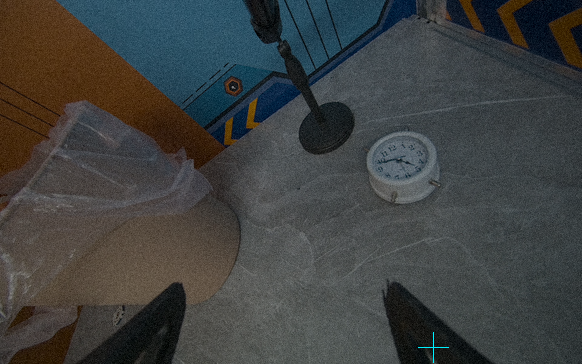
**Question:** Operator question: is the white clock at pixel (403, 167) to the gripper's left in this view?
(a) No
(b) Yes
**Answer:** a

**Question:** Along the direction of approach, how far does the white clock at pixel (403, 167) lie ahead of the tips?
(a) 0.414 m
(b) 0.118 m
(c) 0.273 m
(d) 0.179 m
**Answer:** d

